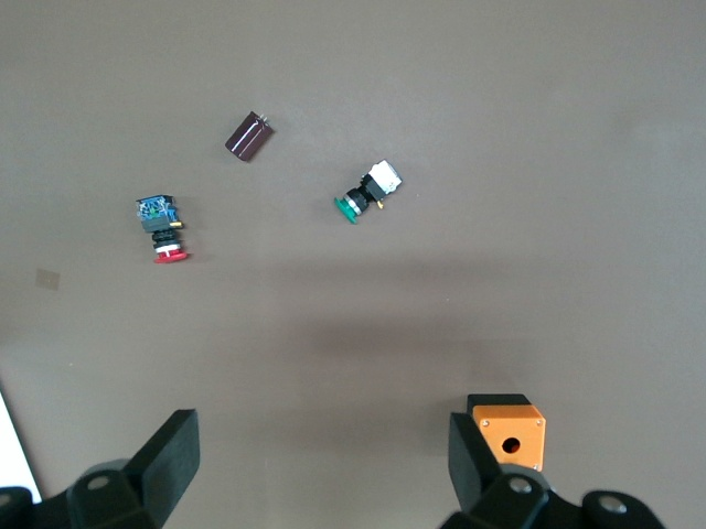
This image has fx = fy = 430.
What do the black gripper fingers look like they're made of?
Black plastic or coated metal
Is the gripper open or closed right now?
It's open.
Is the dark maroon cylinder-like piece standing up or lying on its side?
It is lying on its side.
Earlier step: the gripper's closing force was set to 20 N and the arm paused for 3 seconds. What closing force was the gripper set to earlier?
The gripper's closing force was set to 20 N.
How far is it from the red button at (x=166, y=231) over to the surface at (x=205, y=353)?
16.4 cm
